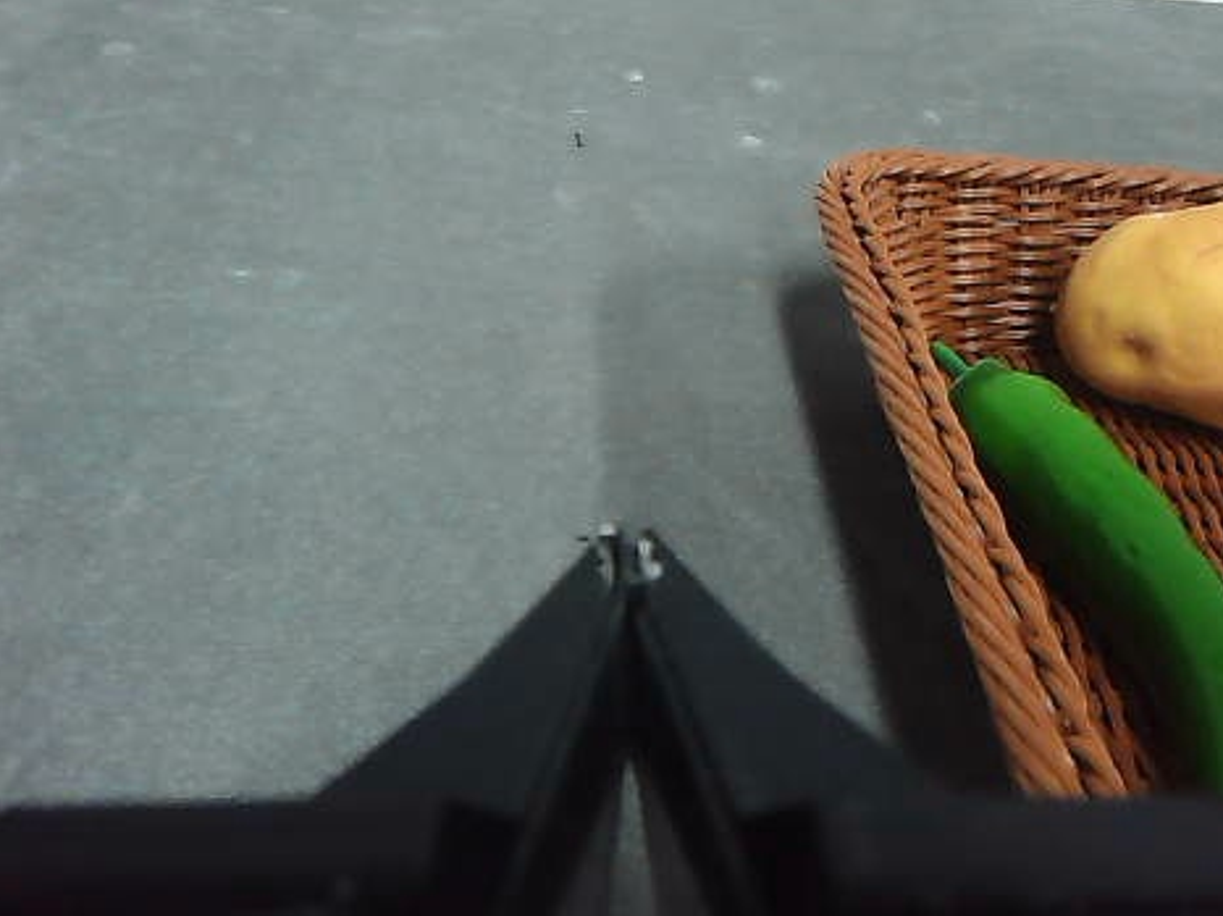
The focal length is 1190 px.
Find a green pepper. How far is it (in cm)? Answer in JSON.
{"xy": [1114, 544], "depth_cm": 26.4}
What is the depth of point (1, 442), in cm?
30.9
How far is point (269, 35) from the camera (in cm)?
57.0
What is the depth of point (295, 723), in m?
0.25
